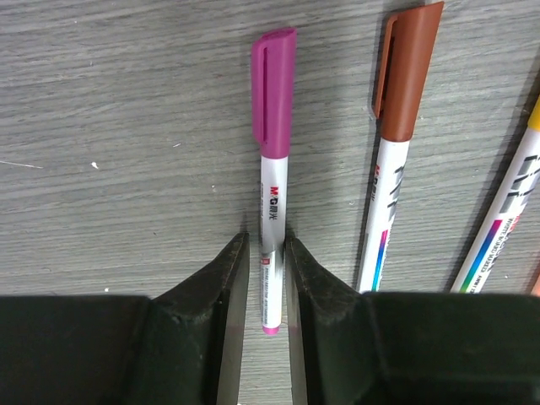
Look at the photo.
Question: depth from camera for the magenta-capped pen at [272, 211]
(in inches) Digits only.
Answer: 5.2

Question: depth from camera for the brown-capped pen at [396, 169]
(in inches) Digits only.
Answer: 4.7

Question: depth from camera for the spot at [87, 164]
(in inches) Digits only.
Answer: 5.3

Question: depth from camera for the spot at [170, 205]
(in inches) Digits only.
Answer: 5.6

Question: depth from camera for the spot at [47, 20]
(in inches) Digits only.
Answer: 4.3

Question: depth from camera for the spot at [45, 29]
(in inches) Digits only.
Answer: 4.3

